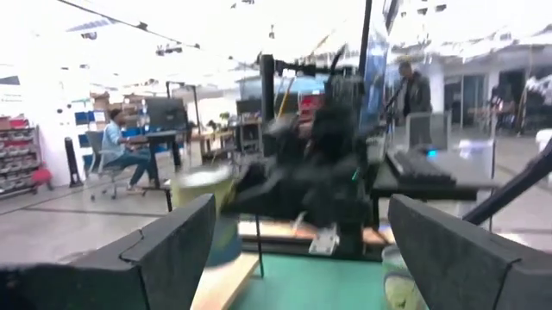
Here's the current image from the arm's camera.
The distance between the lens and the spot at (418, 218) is 0.09 m.
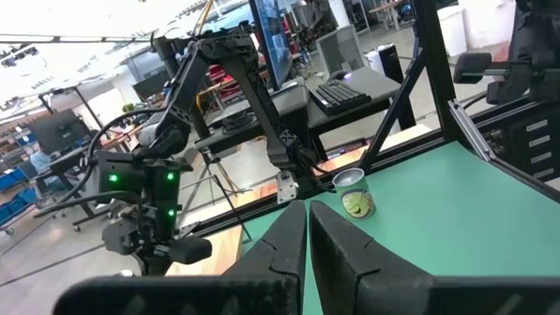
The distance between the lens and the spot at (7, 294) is 3.09 m.
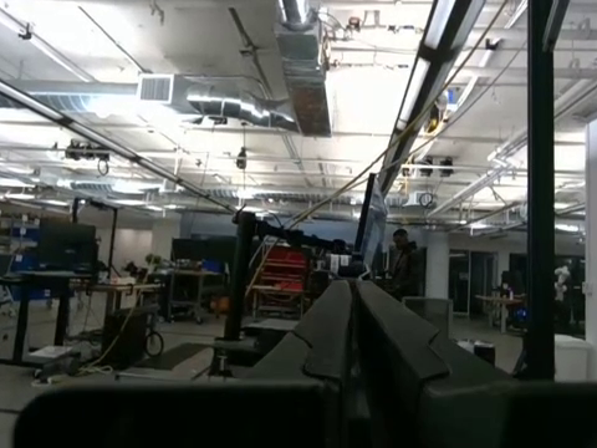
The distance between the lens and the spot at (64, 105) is 3.71 m.
